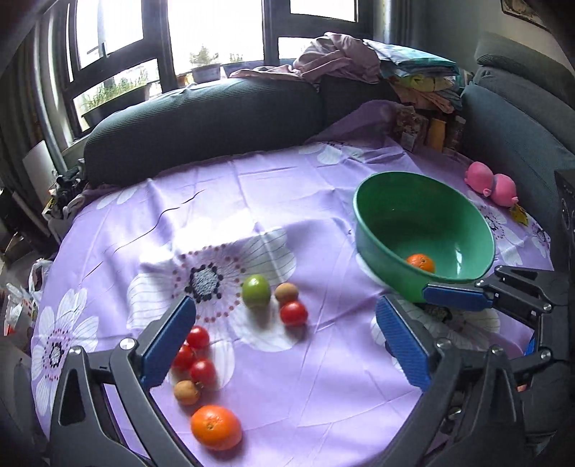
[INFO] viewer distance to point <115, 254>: 28.2 centimetres
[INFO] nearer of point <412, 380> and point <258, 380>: Point <412, 380>
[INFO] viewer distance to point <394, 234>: 30.3 centimetres
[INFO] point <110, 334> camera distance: 18.5 centimetres
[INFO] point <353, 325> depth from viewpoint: 20.6 centimetres
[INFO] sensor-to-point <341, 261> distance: 24.5 centimetres
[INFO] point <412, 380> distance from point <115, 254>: 40.2 centimetres
